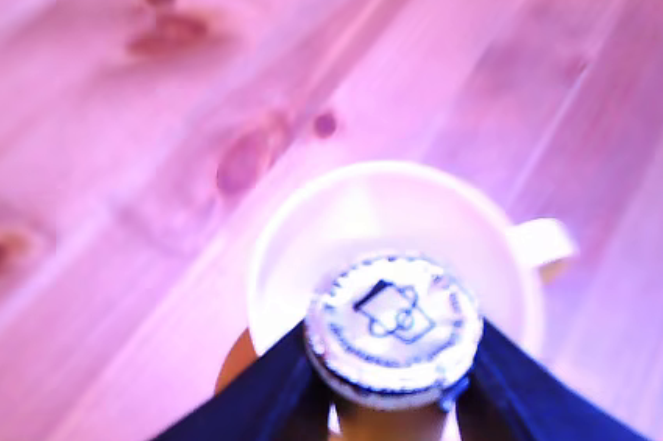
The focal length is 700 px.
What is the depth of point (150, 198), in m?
0.292
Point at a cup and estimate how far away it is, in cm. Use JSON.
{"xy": [358, 211], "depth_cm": 23.1}
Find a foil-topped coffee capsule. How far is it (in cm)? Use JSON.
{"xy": [395, 328], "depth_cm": 10.0}
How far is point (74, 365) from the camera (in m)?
0.257
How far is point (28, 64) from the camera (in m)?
0.319
